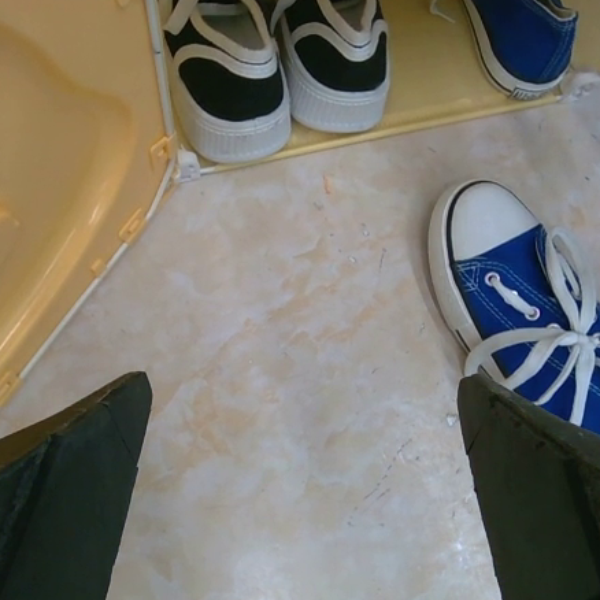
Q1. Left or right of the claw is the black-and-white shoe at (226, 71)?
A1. left

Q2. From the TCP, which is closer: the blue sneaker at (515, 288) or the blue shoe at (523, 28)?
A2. the blue sneaker

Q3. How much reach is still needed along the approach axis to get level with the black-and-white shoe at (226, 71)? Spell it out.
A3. nine inches

